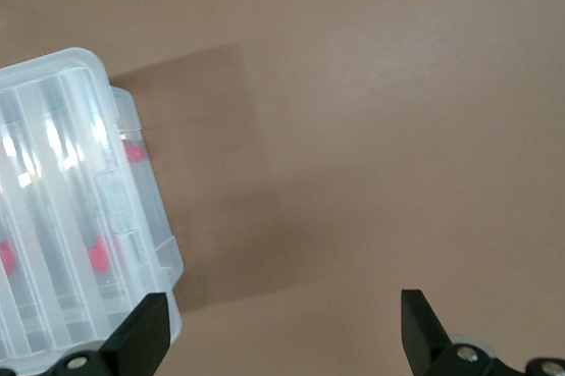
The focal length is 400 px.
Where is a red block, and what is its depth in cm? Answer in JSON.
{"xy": [102, 255], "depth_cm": 49.8}
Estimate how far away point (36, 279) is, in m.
0.506
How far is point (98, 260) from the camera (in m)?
0.499
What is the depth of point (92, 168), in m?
0.485
